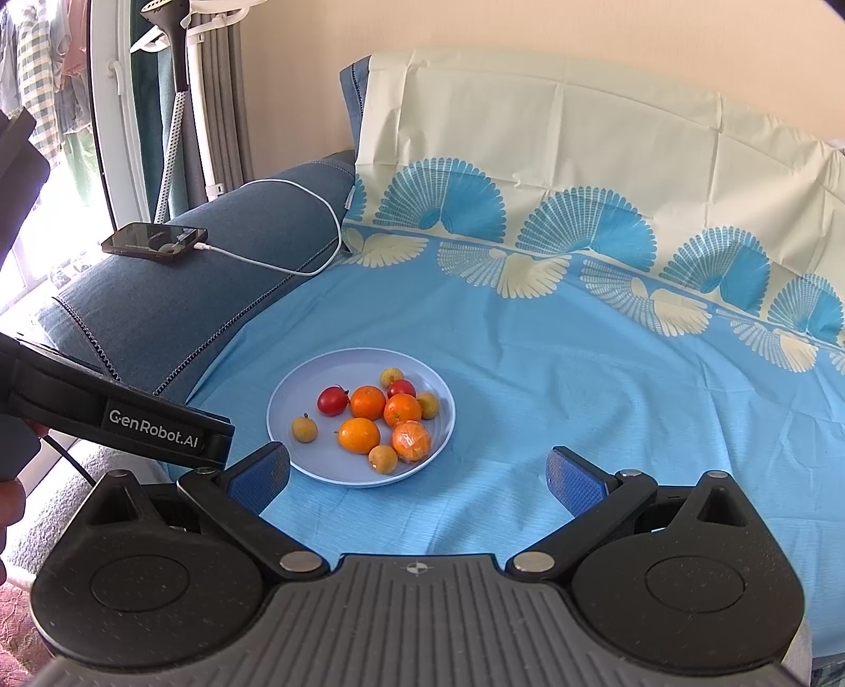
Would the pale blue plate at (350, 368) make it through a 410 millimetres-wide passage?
Yes.
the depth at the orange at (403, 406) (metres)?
0.392 metres.
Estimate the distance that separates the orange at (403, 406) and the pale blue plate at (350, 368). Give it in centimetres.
10.6 centimetres.
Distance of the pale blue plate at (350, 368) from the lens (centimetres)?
46.8 centimetres.
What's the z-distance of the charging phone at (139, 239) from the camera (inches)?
16.1 inches.
